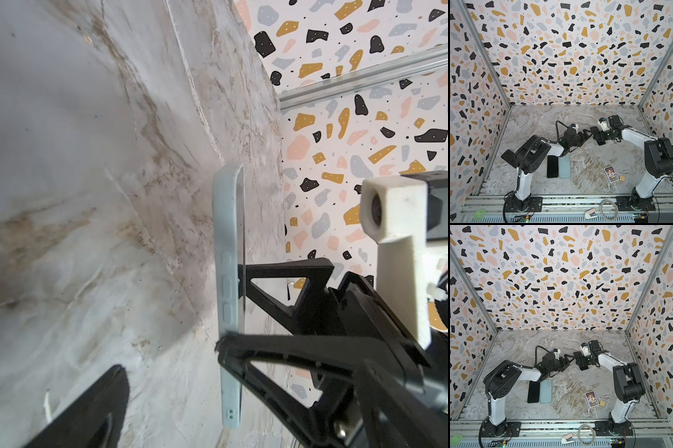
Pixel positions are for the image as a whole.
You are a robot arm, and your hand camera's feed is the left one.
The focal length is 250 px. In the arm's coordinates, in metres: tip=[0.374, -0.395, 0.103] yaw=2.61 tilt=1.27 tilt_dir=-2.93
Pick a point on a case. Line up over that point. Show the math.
Case: pixel (228, 271)
Spot straight below the gripper: (76, 362)
Offset right in the image ≈ 0.020 m
Offset up in the image ≈ 0.041 m
Image right, in the arm's axes = (cos(yaw), sin(yaw)) = (cos(2.61), sin(2.61)) = (-0.862, 0.507)
Image up, in the arm's axes = (-sin(yaw), cos(yaw)) = (-0.507, -0.862)
Move = offset right × image right + offset up × image up = 0.020 × (-0.862, 0.507) + 0.041 × (-0.507, -0.862) = (-0.038, -0.025) m
Goal = tip + move = (0.374, -0.395) + (-0.038, -0.025) = (0.336, -0.420) m
Distance to move = √((-0.038)² + (-0.025)²) = 0.045 m
Already lined up (within 0.02 m)? 0.045 ≥ 0.02, so no
